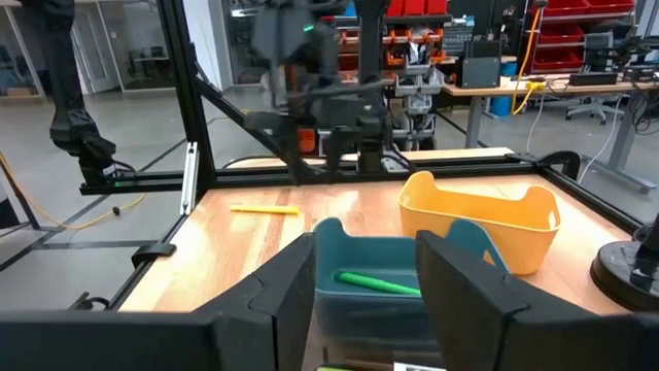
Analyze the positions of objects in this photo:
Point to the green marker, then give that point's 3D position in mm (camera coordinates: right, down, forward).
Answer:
(376, 282), at (57, 120, 417)

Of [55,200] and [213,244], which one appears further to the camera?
[55,200]

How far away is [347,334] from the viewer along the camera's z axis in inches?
12.55

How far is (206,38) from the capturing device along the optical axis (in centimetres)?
480.9

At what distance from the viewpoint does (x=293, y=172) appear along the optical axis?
0.449m

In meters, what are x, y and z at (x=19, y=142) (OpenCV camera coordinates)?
(-3.745, -0.532, 3.949)

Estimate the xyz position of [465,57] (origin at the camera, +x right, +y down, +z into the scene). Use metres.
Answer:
(0.869, -0.835, 2.126)

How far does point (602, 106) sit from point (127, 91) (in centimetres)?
673.4

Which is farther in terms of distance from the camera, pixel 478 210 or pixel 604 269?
pixel 478 210

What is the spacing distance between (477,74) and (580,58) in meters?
2.743

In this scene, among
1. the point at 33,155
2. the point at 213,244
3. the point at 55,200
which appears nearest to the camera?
the point at 213,244

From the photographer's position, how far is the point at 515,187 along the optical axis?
66.7cm

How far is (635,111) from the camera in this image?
2.382 m

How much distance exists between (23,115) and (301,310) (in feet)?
21.059

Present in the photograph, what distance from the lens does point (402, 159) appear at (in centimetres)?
73.9

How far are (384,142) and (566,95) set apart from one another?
79.21 inches

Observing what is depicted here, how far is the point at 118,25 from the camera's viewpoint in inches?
196.45

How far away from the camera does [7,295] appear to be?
5.389ft
